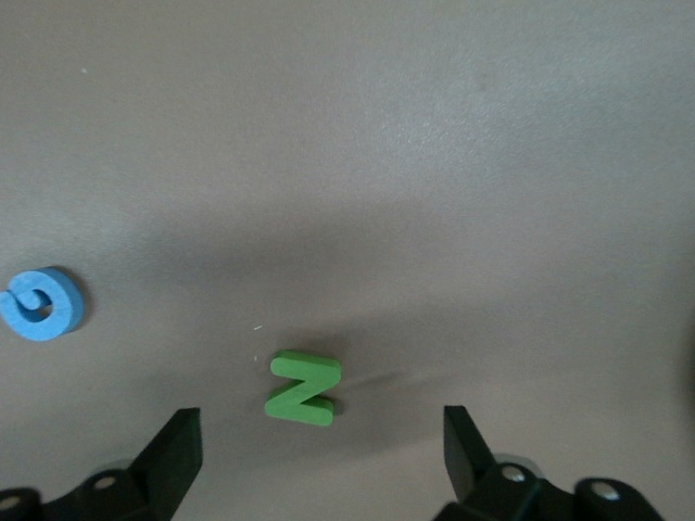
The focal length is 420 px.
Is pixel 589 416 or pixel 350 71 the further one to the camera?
pixel 589 416

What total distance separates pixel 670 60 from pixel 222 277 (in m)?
0.210

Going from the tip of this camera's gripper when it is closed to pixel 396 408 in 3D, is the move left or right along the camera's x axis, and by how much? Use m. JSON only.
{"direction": "right", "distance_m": 0.033}

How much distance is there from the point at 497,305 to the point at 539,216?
0.141 feet

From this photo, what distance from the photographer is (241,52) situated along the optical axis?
6.76 inches

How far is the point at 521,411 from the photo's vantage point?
7.80 inches

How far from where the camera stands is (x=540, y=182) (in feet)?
0.591

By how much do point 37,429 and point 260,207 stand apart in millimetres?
154

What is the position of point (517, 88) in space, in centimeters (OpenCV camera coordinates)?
(7.0, -7.2, 17.4)

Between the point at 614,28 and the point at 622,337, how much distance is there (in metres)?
0.133

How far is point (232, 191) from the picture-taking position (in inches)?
7.14

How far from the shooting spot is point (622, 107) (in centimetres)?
17.5

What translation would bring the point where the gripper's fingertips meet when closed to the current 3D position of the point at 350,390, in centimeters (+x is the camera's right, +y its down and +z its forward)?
(1.1, 0.0, 3.3)

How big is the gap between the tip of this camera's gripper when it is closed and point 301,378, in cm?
2.9

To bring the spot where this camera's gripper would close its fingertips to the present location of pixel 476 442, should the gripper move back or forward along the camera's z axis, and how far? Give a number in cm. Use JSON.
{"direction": "back", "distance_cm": 4.4}

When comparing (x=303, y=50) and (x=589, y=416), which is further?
(x=589, y=416)

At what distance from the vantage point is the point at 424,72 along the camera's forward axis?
0.566 feet

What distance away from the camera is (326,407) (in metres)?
0.193

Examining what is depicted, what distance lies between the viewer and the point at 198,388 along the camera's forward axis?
19.7 centimetres

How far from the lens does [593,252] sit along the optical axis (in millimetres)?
185

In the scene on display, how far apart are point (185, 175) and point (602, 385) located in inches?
8.38

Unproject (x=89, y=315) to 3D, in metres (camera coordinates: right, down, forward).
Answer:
(-0.120, 0.024, 0.191)

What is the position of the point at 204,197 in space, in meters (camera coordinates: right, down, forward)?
(-0.063, -0.028, 0.182)

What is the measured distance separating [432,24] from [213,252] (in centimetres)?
13.3
